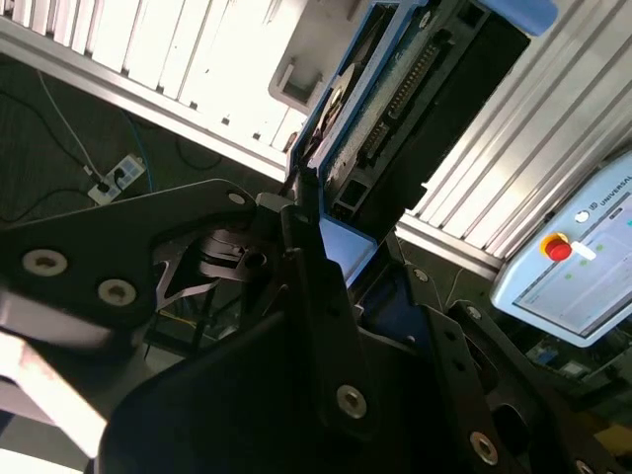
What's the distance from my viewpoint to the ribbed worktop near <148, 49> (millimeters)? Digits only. 422
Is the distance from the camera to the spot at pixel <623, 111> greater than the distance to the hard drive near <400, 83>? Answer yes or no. Yes.
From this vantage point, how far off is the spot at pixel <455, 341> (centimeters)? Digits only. 9.2
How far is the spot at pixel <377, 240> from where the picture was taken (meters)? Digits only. 0.128
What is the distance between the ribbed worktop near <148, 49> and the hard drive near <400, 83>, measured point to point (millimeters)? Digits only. 407
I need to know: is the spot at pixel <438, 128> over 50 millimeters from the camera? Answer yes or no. Yes.
